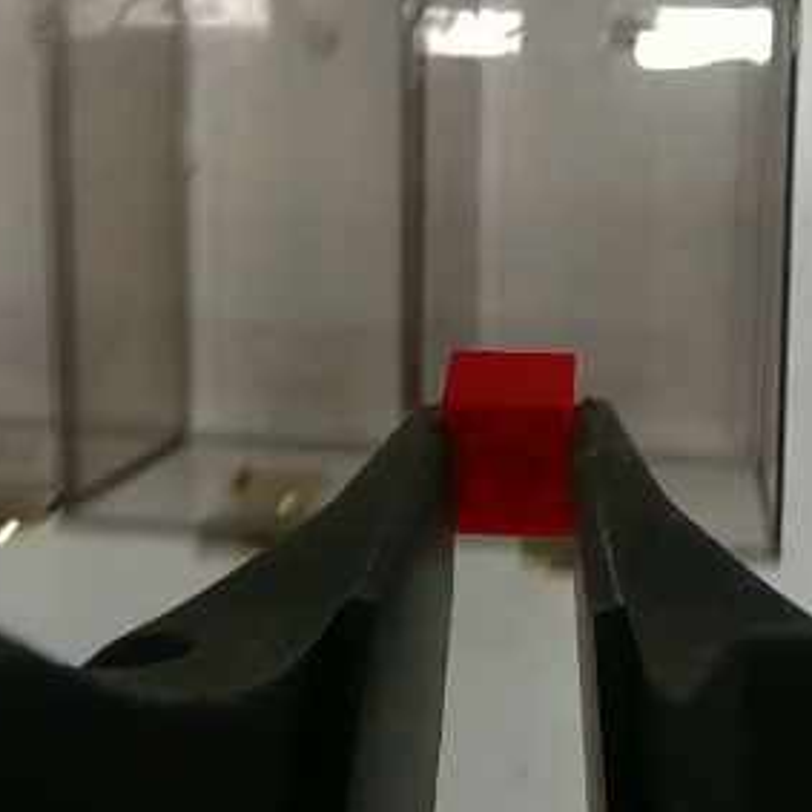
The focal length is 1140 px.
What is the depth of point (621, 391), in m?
0.296
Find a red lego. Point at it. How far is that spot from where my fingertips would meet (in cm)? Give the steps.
Where the fingertips would meet: at (516, 427), depth ≈ 14.9 cm
Red lego: at (509, 400), depth ≈ 14.0 cm
Ahead = object depth − fingertip depth = 14.0 − 14.9 = -0.9 cm
Right of the fingertips ≈ -0.1 cm
Down from the fingertips ≈ -0.5 cm
Straight-line distance = √(ahead² + right² + down²) = √((-0.9)² + (-0.1)² + (-0.5)²) = 1.0 cm
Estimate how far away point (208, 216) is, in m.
0.305
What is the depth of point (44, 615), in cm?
32.6
